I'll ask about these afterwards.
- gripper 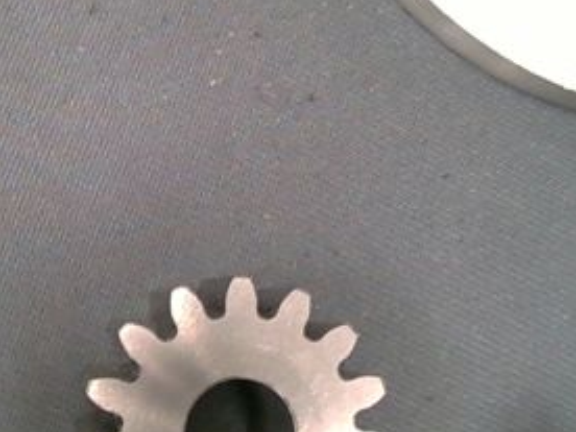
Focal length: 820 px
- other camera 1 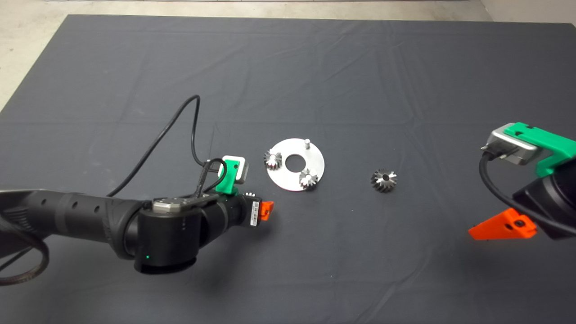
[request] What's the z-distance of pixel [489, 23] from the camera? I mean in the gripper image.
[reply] Around 15 centimetres.
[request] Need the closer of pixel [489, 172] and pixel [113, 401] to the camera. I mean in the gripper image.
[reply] Pixel [113, 401].
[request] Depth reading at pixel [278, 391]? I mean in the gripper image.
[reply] Around 11 centimetres.
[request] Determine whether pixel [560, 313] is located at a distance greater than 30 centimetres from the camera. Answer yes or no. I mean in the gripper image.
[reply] No.
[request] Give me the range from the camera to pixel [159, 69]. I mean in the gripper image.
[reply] Around 14 centimetres.
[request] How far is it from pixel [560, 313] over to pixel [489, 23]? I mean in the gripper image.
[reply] Around 5 centimetres.
